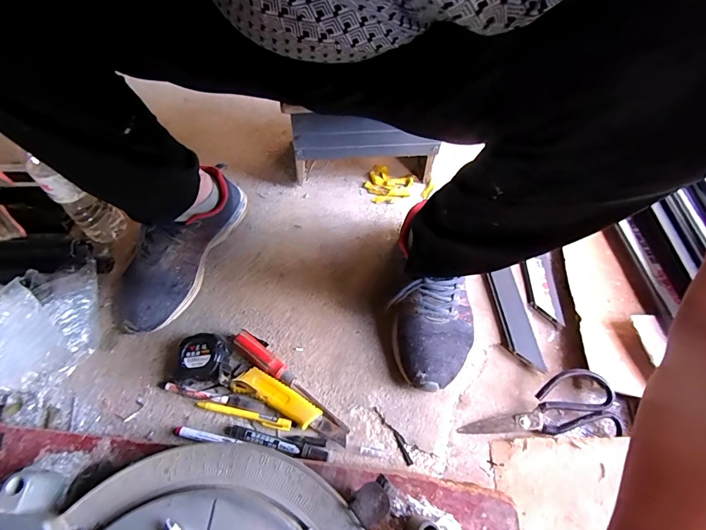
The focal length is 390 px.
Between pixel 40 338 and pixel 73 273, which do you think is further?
pixel 73 273

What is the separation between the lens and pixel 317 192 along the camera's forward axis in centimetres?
72.3

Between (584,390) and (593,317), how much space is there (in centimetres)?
11.5

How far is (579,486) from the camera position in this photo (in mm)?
460

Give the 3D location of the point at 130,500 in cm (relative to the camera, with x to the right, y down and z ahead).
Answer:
(-22.2, 23.5, 38.8)

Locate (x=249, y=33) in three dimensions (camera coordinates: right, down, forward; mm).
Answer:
(-94, -209, 351)

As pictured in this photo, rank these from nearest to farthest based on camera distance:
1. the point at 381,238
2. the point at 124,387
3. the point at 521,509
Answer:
the point at 521,509
the point at 124,387
the point at 381,238

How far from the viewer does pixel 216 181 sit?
609mm

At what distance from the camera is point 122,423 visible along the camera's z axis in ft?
1.66

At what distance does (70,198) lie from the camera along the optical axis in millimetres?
553

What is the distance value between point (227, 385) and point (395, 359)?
23.2cm

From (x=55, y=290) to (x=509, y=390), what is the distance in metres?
0.65

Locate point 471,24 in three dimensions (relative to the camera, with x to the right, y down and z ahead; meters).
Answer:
(0.068, -0.138, 0.224)

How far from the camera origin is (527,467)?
48.1 cm

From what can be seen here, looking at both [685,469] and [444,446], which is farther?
[444,446]

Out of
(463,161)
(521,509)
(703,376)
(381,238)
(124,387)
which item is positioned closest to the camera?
(703,376)

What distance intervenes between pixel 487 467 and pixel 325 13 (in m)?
0.52

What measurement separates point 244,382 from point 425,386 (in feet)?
0.79

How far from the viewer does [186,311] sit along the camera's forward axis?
0.59 meters

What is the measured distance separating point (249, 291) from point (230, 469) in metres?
0.27

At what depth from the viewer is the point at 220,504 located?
0.37 meters

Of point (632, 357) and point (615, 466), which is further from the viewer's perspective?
point (632, 357)

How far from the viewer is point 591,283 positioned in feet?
2.04
